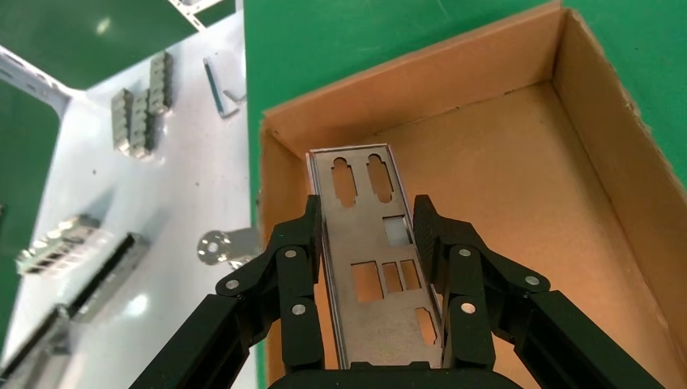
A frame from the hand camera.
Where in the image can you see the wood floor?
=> Not in view.
Which is more close to camera, the spot at (151,125) or the box floor near (502,161)?
=> The box floor near (502,161).
